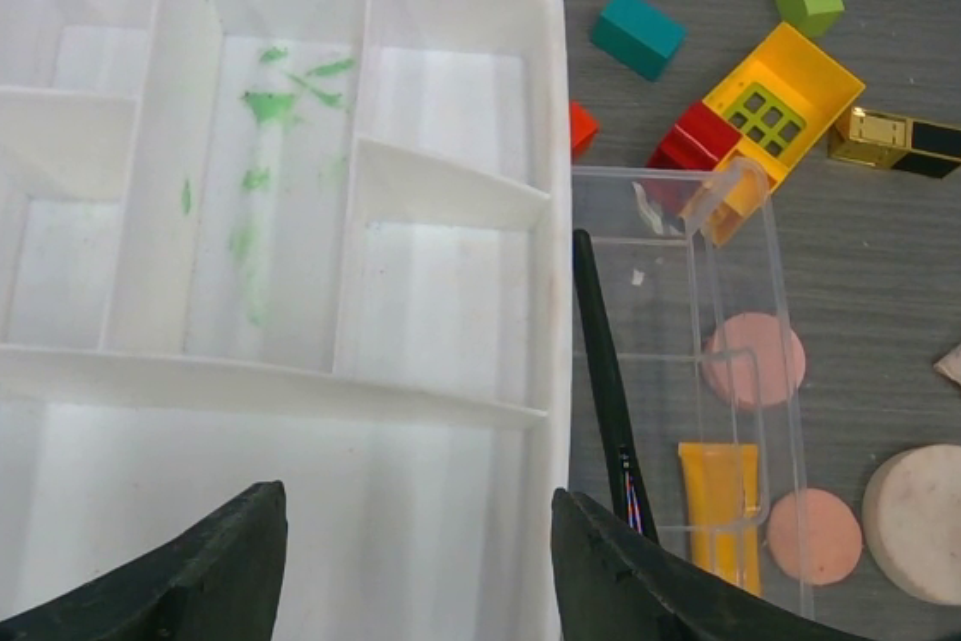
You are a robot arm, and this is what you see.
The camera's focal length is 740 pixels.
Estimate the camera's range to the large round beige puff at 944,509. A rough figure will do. 41 centimeters
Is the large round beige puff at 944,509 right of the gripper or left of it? right
